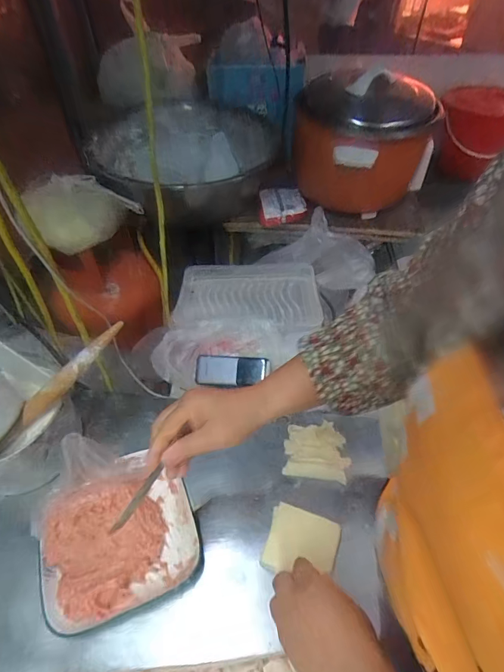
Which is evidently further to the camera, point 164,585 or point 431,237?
point 164,585

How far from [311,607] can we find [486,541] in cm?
22.0

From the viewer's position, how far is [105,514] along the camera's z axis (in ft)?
1.533

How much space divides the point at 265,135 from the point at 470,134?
0.566 m

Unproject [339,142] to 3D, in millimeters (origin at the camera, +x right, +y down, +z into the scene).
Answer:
(187, -412, 804)

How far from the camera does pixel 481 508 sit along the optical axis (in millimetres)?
190

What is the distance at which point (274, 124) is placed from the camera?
114.5 cm

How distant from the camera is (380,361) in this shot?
37.9 centimetres

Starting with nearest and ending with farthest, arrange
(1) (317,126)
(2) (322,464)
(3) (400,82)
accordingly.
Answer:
(2) (322,464)
(3) (400,82)
(1) (317,126)

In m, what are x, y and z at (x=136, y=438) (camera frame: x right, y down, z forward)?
(-0.181, 0.160, 0.592)

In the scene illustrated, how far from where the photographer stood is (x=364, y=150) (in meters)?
0.846

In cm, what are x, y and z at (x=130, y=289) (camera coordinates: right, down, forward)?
(-31.9, -12.1, 98.9)

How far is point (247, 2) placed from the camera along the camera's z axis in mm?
1021

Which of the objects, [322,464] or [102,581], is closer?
[102,581]

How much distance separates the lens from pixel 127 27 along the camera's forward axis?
1304 mm

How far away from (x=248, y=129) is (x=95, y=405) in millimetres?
900

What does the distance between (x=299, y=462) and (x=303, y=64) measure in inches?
40.06

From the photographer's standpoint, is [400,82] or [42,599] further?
[400,82]

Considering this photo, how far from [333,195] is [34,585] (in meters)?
1.055

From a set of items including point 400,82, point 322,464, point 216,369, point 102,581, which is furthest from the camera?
point 400,82

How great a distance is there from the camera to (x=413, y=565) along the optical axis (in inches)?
10.80

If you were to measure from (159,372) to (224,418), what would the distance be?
36.2 centimetres

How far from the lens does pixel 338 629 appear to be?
320 millimetres
